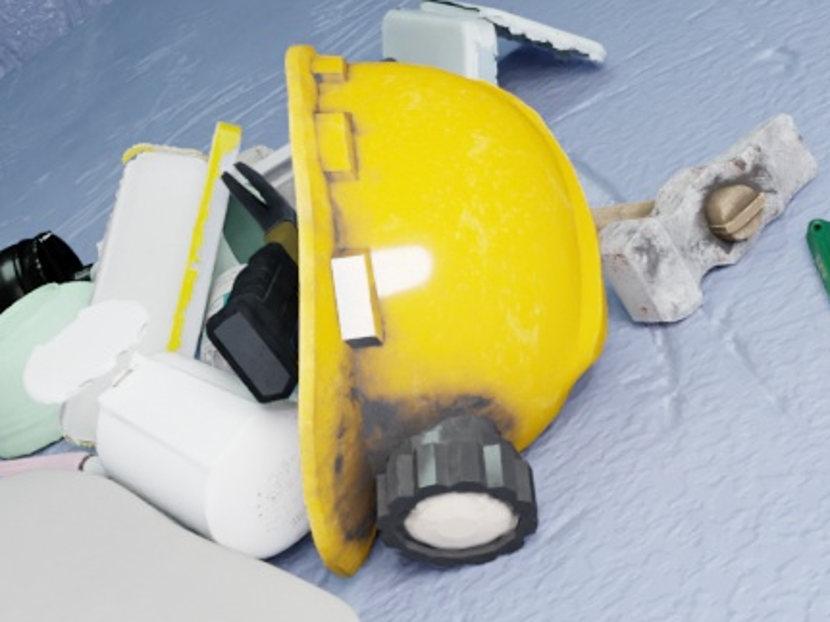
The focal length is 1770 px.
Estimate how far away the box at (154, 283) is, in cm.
110.7
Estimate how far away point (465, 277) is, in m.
0.73
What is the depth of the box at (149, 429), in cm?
85.8
